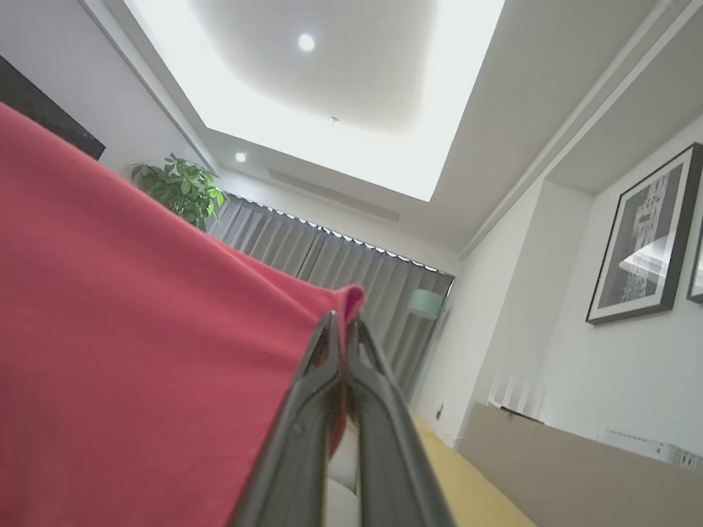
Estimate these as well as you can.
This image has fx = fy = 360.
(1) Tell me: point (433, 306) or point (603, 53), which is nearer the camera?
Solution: Point (603, 53).
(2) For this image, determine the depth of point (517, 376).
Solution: Roughly 1.66 meters.
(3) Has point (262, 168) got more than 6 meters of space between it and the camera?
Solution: No.
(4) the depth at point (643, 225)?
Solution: Roughly 1.34 meters.
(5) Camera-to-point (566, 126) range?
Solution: Roughly 1.83 meters.
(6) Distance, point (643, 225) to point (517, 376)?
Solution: Roughly 0.80 meters.
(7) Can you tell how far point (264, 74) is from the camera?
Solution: Roughly 2.80 meters.
